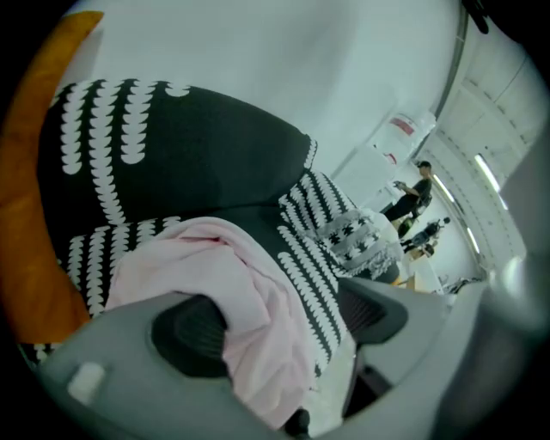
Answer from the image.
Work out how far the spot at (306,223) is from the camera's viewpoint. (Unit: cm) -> The camera is 47.9 centimetres from the spot at (306,223).
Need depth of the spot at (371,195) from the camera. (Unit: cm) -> I'd say 75.6 centimetres.
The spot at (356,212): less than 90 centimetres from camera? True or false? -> True
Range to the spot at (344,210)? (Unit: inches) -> I'd say 16.5 inches.
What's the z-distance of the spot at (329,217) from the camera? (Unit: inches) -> It's 17.2 inches away.
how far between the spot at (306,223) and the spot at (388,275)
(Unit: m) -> Close to 0.345 metres.
